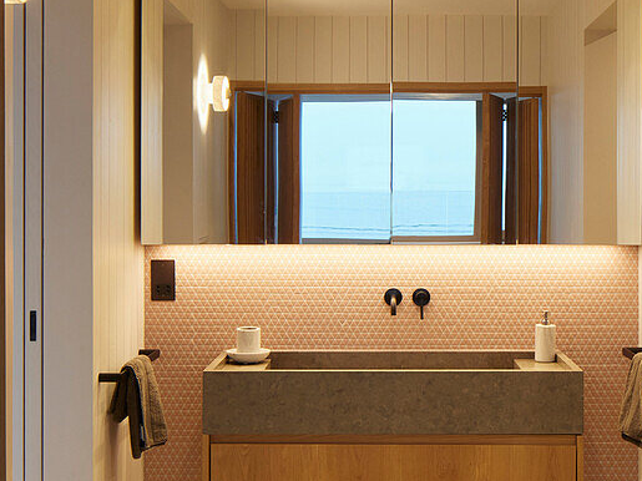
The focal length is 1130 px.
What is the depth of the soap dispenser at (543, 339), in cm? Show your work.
Edge pixels: (545, 311), (545, 362)
True size ~ 17.9 cm
Size in the image = 362 - 311 = 51 px
Distance = focal length * true size / size in the image = 1130 * 17.9 / 51 = 396.6 cm
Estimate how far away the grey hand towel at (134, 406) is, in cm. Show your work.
Edge pixels: (125, 363), (144, 451)
True size ~ 28.8 cm
Size in the image = sqrt((144 - 125)**2 + (451 - 363)**2) = 90 px
Distance = focal length * true size / size in the image = 1130 * 28.8 / 90 = 361.6 cm
